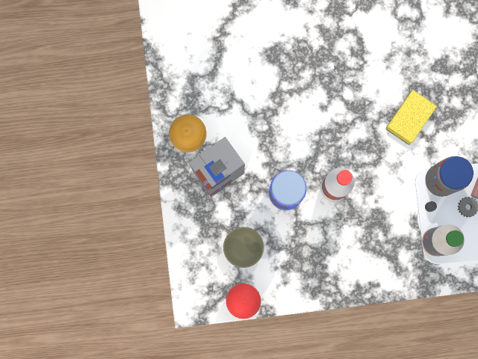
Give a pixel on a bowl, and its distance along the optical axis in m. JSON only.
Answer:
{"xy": [243, 247], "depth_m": 2.061}

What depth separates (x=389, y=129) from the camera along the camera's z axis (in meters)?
2.065

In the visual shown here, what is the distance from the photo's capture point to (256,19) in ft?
6.951

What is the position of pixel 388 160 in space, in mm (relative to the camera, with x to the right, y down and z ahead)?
(335, -43, 2084)

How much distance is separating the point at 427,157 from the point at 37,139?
3.973ft

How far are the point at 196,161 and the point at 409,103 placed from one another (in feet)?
1.668

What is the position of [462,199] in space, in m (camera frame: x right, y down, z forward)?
(0.455, 0.040, 1.887)

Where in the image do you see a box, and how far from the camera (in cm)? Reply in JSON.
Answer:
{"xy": [217, 167], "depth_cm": 190.2}

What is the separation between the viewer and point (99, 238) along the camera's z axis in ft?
8.881

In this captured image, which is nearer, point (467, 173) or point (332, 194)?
point (467, 173)

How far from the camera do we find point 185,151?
2.044 m

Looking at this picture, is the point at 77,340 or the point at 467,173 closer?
the point at 467,173

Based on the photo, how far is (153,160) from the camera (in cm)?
273.0

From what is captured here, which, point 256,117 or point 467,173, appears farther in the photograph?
point 256,117

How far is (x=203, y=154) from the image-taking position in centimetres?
190.5

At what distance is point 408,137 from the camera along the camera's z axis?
205.0 centimetres

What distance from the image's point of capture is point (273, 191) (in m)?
1.943

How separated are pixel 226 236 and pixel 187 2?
0.544 metres

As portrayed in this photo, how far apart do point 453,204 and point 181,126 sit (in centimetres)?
60.0
